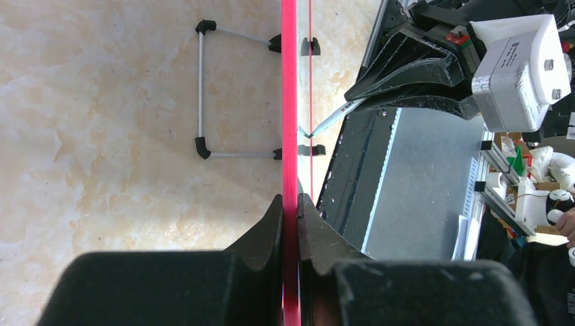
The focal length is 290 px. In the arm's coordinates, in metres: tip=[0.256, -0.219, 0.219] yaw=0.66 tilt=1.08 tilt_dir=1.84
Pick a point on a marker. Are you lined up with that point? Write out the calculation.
Marker: at (352, 104)
Going straight down, the gripper lands at: (181, 193)
Error right in the image ≈ 0.133 m
Error up in the image ≈ 0.091 m
Image right, in the arm's axes = (cos(yaw), sin(yaw)) = (cos(0.66), sin(0.66)) = (0.790, 0.613)
Image up, in the arm's axes = (-sin(yaw), cos(yaw)) = (-0.613, 0.790)
Move = error right × image right + error up × image up = 0.133 × (0.790, 0.613) + 0.091 × (-0.613, 0.790) = (0.049, 0.153) m
New position = tip + move = (0.256, -0.219) + (0.049, 0.153) = (0.305, -0.066) m
Length of the move = √(0.049² + 0.153²) = 0.161 m
Lined up (within 0.02 m)? 0.161 ≥ 0.02, so no
